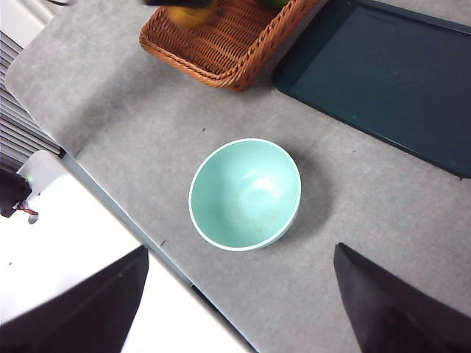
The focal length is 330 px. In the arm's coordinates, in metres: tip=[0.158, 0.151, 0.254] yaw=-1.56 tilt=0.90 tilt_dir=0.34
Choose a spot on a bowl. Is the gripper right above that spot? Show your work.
Bowl: at (244, 198)
Where the gripper would land: (329, 309)
Gap right in the picture ~ -0.083 m
Gap up in the picture ~ 0.119 m
Picture right, in the arm's axes = (cos(yaw), sin(yaw)) = (cos(-1.56), sin(-1.56)) = (0.011, -1.000)
Picture up, in the arm's axes = (-sin(yaw), cos(yaw)) = (1.000, 0.011)
Move = gap right * picture right + gap up * picture up = -0.083 * (0.011, -1.000) + 0.119 * (1.000, 0.011) = (0.118, 0.084) m
New position = tip + move = (0.158, 0.151) + (0.118, 0.084) = (0.276, 0.235) m
Distance to move = sqrt(0.118**2 + 0.084**2) = 0.145 m
Lined up (within 0.02 m)? 0.145 >= 0.02, so no
